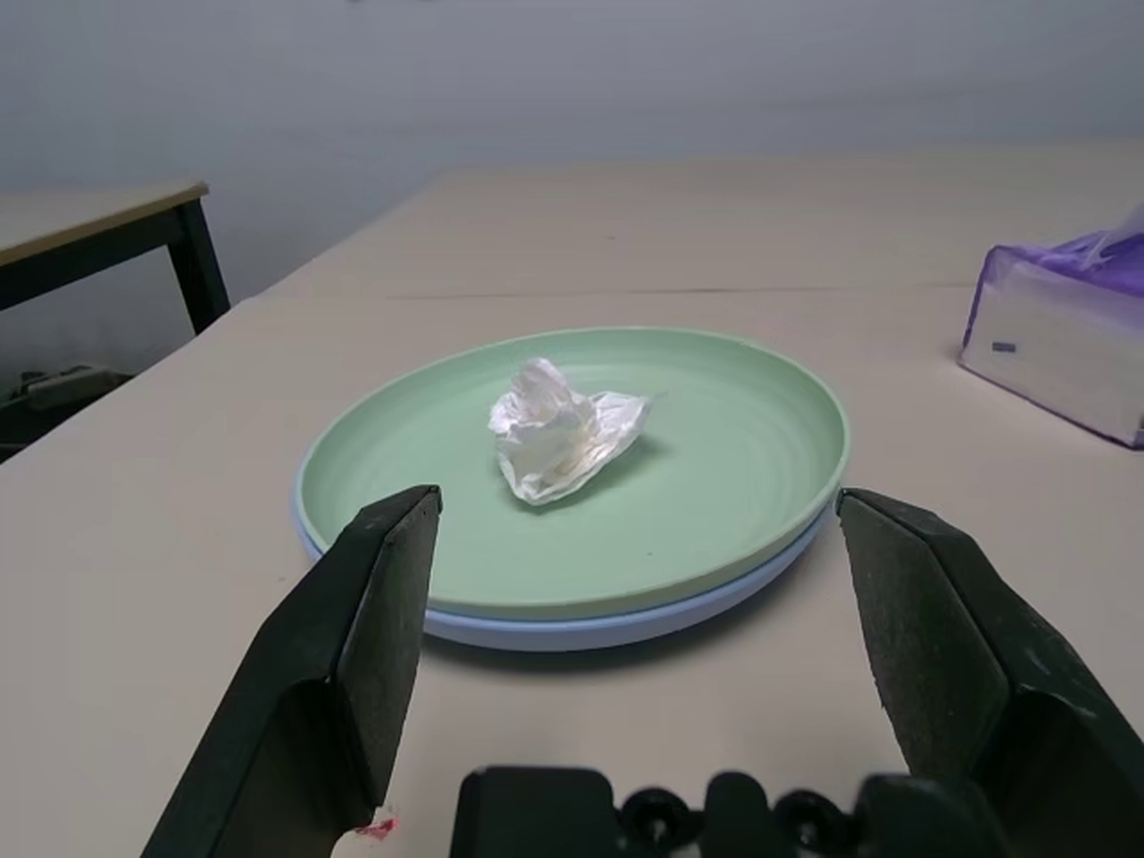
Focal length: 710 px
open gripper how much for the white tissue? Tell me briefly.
0.045 metres
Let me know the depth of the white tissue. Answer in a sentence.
The white tissue sits about 0.244 metres away.
